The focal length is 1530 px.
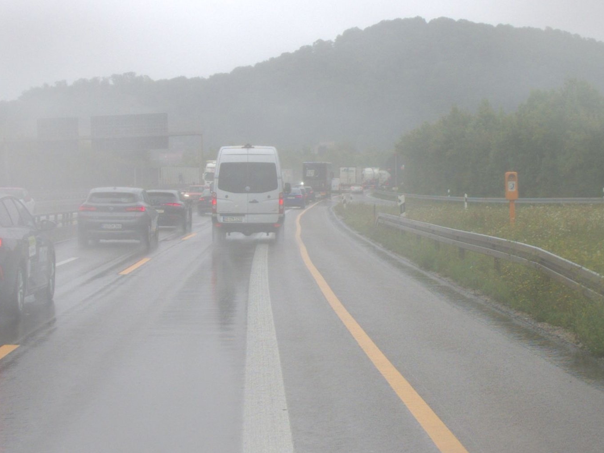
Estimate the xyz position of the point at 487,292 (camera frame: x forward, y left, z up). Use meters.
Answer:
(22.64, -2.74, -0.97)

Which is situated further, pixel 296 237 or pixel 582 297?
pixel 296 237

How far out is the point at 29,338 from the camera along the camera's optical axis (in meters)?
16.2

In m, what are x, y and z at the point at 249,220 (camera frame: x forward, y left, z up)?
(40.24, 1.38, 0.16)

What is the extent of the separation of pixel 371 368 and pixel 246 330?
27.3m

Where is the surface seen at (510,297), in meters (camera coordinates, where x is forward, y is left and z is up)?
(21.39, -2.90, -0.99)

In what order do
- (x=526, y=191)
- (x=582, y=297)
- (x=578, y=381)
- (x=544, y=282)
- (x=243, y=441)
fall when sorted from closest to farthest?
(x=243, y=441)
(x=578, y=381)
(x=582, y=297)
(x=544, y=282)
(x=526, y=191)

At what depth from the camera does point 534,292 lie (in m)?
19.3

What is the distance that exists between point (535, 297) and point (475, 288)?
5.40 m

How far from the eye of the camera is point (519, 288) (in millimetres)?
21102

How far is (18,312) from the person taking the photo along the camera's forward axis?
635 inches

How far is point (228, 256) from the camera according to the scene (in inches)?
1585

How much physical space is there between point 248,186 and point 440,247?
11.2 metres

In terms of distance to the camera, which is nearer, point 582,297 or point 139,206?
point 582,297

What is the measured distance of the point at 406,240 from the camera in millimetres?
38803

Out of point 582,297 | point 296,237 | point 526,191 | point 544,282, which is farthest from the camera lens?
point 526,191

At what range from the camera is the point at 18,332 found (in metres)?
16.2

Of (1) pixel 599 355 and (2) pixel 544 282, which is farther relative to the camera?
(2) pixel 544 282

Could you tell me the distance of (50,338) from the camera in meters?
16.3

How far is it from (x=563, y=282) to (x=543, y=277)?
18.4 inches

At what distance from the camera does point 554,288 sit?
19009 millimetres

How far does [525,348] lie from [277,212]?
26.1m

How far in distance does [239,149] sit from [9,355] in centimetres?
2702
